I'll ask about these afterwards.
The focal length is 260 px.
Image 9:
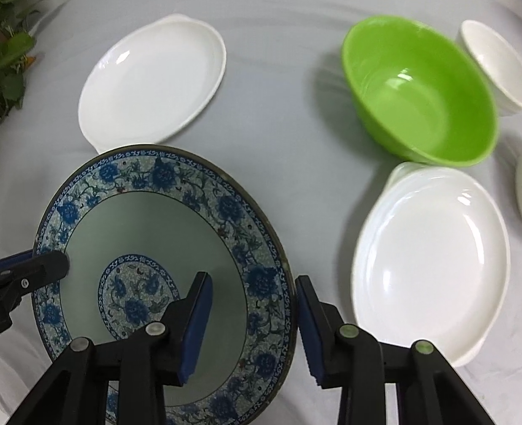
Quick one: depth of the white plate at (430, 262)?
14.9cm

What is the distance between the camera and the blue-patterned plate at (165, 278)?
12.6cm

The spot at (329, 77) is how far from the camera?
17.7cm

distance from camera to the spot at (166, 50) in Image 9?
19.3cm

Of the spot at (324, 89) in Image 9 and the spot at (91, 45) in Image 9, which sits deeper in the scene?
The spot at (91, 45) in Image 9

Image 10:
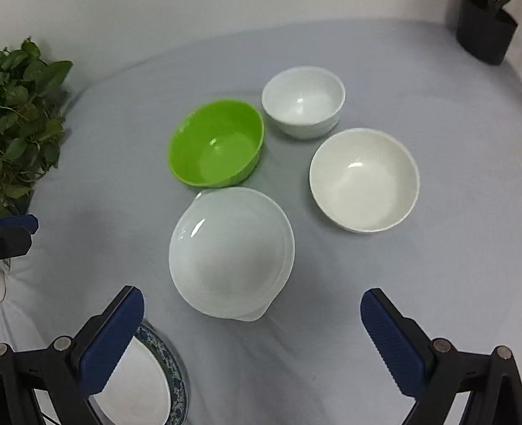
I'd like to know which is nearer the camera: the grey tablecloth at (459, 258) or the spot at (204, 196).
The grey tablecloth at (459, 258)

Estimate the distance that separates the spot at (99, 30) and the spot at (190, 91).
31.3cm

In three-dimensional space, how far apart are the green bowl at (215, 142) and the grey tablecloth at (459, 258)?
32.5cm

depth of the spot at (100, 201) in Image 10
35.7cm

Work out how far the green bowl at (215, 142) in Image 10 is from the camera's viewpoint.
32.4cm

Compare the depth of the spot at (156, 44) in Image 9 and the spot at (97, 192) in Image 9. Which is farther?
The spot at (156, 44) in Image 9

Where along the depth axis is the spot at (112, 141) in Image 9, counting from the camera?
18.1cm

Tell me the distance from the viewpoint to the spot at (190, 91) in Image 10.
39.0cm

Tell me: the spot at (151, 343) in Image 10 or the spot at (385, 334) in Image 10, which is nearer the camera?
The spot at (385, 334) in Image 10

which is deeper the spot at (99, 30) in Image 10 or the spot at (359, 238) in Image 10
The spot at (99, 30) in Image 10

